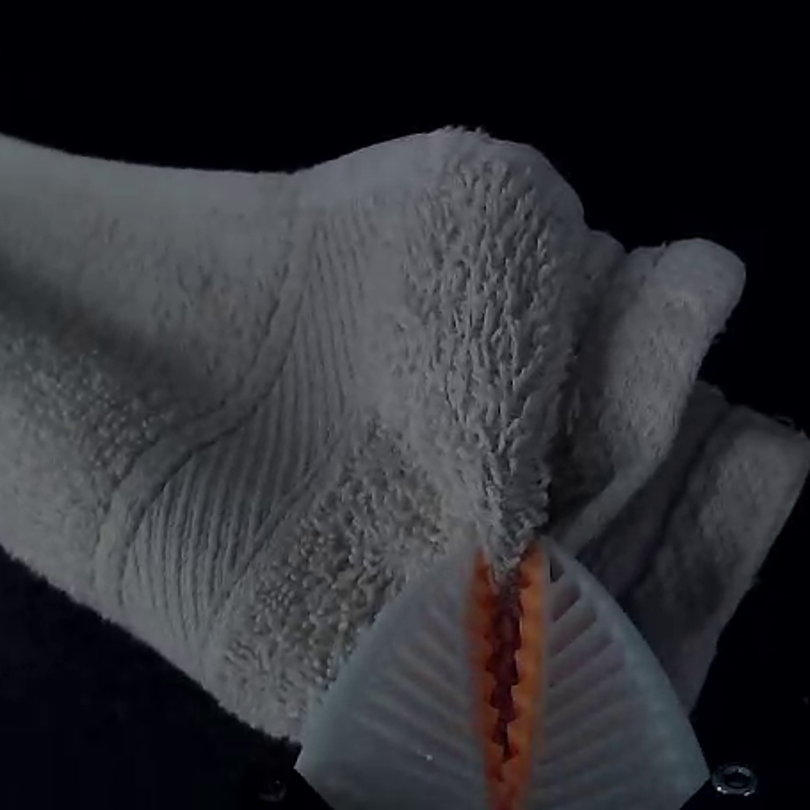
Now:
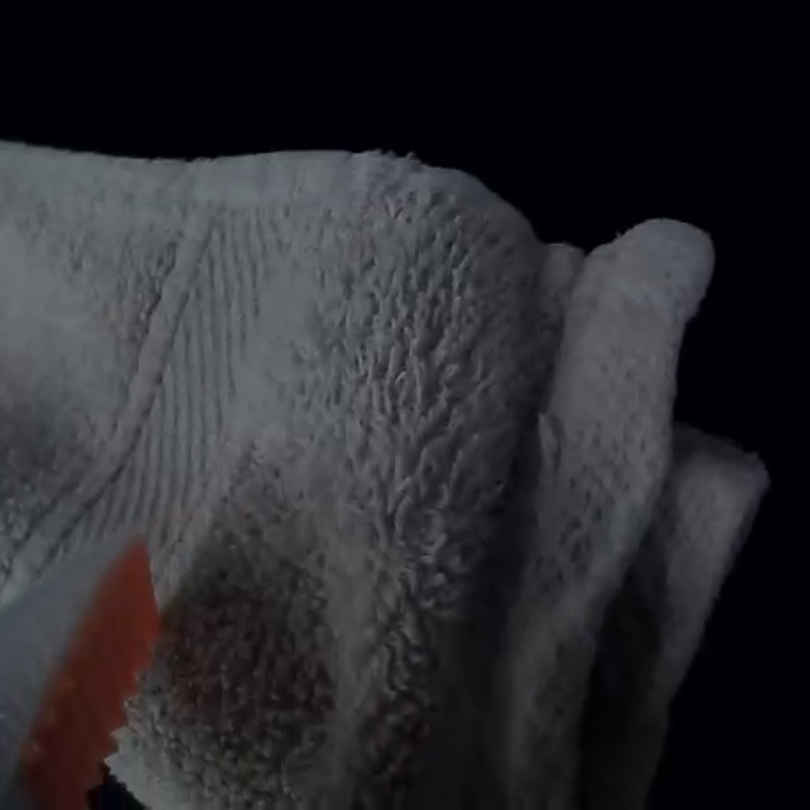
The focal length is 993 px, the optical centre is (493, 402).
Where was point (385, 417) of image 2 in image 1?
[485, 370]
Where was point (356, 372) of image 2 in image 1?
[454, 333]
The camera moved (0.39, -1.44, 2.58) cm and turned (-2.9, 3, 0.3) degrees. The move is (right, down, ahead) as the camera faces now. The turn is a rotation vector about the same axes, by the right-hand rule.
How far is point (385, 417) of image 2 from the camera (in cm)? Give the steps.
In image 1: (485, 370)
Lens distortion: small
With the camera's turn undone = (485, 370) rotated by (2.9, -3, -0.3) degrees = (433, 320)
Parallax in y = 320 − 417 = -97 px
Pixels from centre = 320 − 402 = -82 px
Depth = (focal length × move down − pixels from centre × move ahead) / parallax = (993 × (-1.44) − (-82) × 2.58) / (-97) = (-1429.92 − (-211.56)) / (-97) = -1218.36 / (-97) = 12.6 cm
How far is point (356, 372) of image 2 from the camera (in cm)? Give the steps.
In image 1: (454, 333)
Lens distortion: small
With the camera's turn undone = (454, 333) rotated by (2.9, -3, -0.3) degrees = (401, 282)
Parallax in y = 282 − 372 = -90 px
Pixels from centre = 282 − 402 = -120 px
Depth = (focal length × move down − pixels from centre × move ahead) / parallax = (993 × (-1.44) − (-120) × 2.58) / (-90) = (-1429.92 − (-309.6)) / (-90) = -1120.32 / (-90) = 12.4 cm
